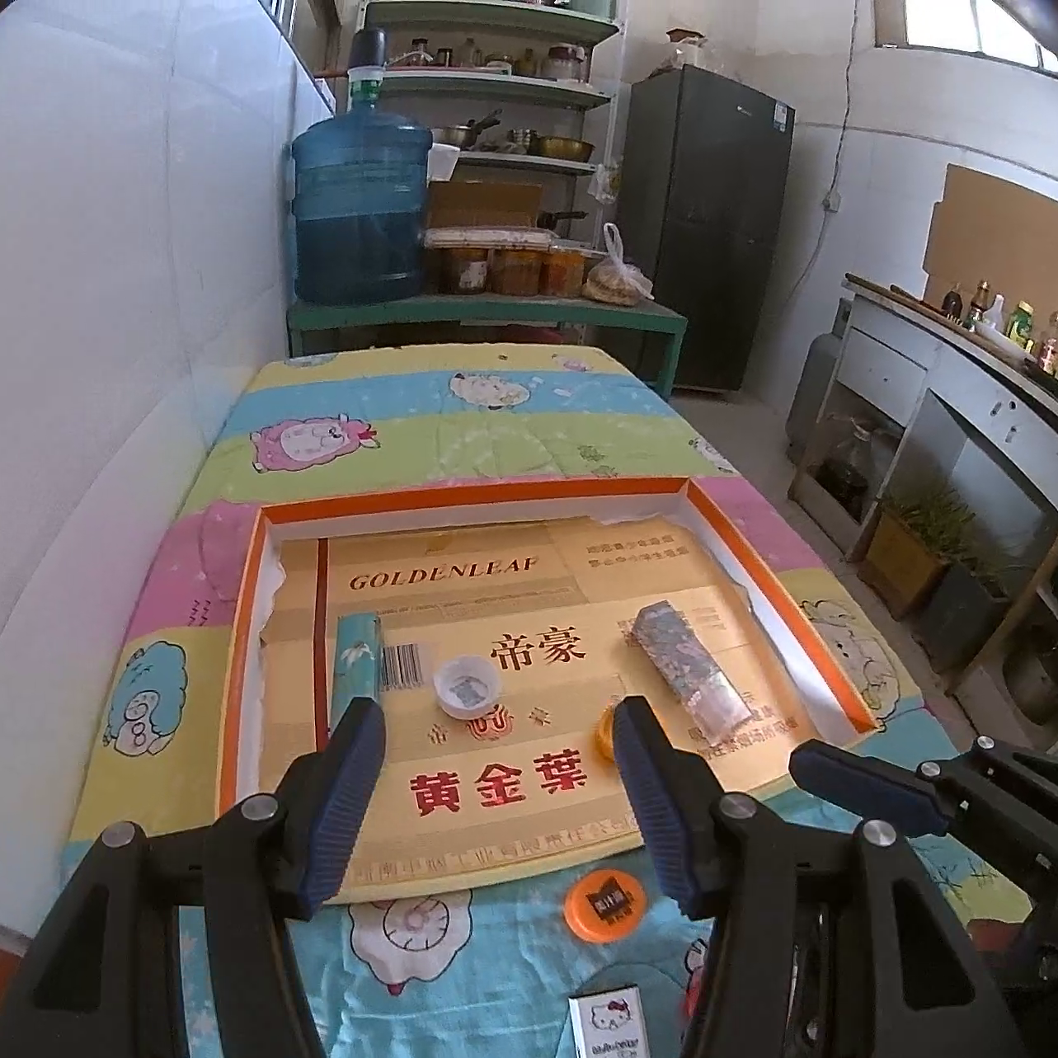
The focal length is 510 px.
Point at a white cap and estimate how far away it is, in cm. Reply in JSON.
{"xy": [466, 685], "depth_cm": 23.2}
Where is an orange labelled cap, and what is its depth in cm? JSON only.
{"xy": [606, 903], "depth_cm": 15.9}
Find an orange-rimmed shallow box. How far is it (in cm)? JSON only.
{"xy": [244, 660], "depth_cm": 21.9}
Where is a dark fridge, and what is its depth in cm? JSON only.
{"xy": [705, 232], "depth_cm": 153.1}
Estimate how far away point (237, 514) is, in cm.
33.3
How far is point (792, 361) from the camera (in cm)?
182.9
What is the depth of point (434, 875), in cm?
17.3
